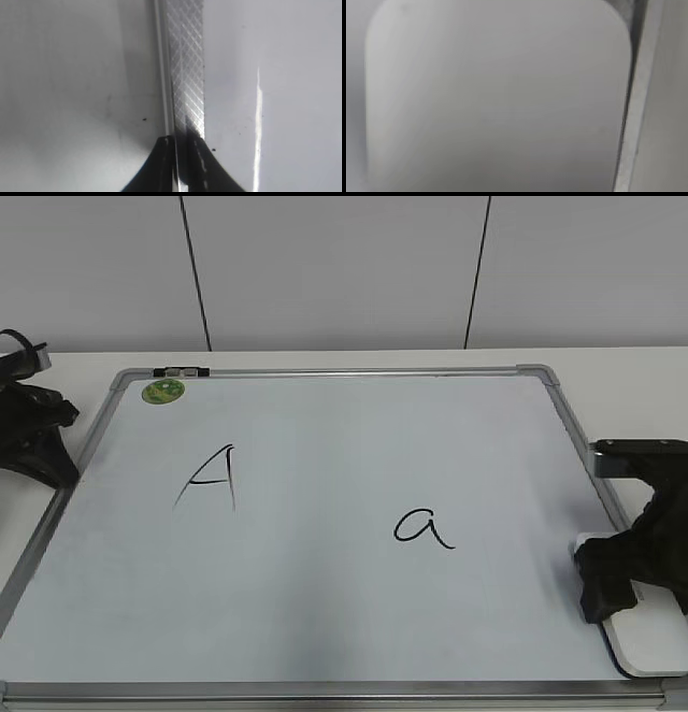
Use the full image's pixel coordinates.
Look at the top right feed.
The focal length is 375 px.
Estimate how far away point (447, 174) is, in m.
0.10
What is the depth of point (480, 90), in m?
0.09
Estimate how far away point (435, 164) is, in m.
0.10
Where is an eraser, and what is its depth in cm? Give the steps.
Position in the image: (492, 168)
Endpoints: (367, 159), (616, 159)
Size in the image = 616 - 367 = 249 px
Physical size ≈ 6.3 cm
Depth = focal length × physical size / size in the image = 375 × 6.3 / 249 = 9.5 cm
